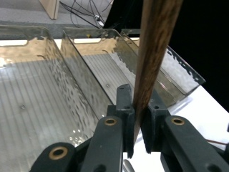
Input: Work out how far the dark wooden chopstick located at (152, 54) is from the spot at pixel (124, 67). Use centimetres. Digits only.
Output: 39.1
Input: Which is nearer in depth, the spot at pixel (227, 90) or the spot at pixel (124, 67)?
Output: spot at pixel (124, 67)
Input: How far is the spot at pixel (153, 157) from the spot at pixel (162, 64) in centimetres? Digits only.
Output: 33.6
